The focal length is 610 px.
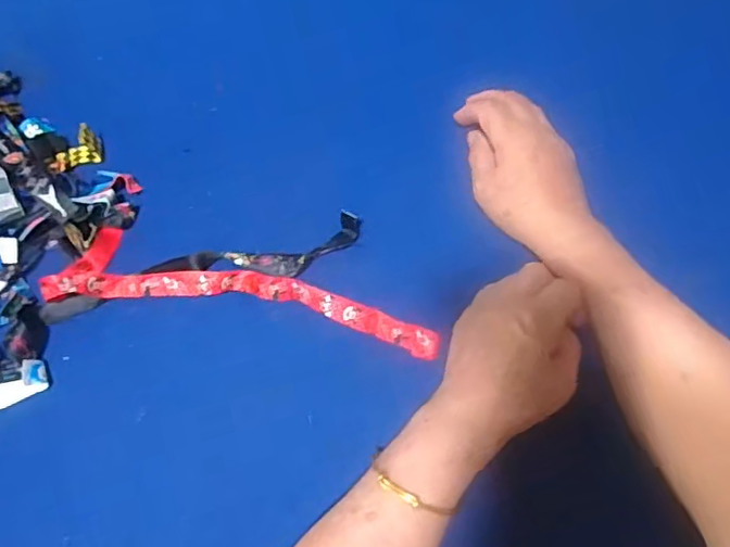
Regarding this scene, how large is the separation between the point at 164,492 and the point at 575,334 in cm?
31.3

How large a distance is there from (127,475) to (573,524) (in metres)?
0.32

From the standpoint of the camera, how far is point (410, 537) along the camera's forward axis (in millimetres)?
355

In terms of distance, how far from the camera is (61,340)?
47.7cm

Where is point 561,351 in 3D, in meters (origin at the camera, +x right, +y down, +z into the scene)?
(0.131, 0.052, 0.405)

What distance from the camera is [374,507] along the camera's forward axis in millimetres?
360

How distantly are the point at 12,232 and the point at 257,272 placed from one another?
8.06 inches

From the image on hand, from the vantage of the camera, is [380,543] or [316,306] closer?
[380,543]

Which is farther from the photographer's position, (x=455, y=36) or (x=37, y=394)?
(x=455, y=36)

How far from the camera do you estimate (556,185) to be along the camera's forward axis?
18.42 inches

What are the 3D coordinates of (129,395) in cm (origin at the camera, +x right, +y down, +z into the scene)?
(-17.7, 9.2, 45.6)

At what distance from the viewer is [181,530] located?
0.42 m

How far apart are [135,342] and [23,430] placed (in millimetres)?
99

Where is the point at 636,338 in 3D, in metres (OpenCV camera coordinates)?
(0.186, 0.044, 0.415)

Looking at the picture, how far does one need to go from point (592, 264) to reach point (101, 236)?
1.283 feet

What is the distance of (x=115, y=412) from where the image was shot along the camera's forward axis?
1.479ft

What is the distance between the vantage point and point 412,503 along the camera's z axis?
364 mm

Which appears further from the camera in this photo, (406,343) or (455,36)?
(455,36)

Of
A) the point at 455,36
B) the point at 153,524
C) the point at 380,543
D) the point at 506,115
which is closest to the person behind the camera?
the point at 380,543

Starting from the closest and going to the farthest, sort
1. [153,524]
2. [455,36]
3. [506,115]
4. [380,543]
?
[380,543]
[153,524]
[506,115]
[455,36]

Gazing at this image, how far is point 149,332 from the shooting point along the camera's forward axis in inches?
18.80

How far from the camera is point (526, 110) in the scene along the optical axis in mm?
501

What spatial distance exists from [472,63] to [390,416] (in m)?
0.51
